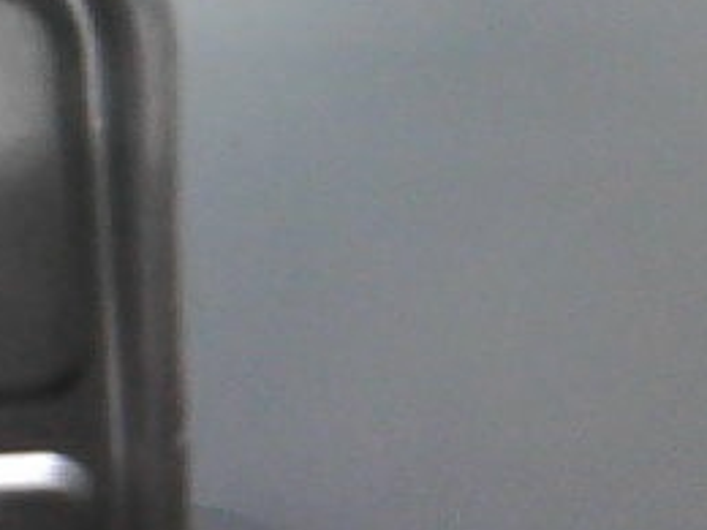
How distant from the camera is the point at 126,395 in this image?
12.4cm

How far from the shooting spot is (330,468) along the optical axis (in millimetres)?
968

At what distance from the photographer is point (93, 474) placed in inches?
4.94

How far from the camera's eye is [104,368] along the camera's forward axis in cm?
12.6

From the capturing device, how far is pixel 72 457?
0.126 meters

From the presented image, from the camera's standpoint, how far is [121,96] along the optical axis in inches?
4.61

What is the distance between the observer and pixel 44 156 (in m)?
0.122

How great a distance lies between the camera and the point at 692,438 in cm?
96.8

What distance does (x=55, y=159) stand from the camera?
12.2cm
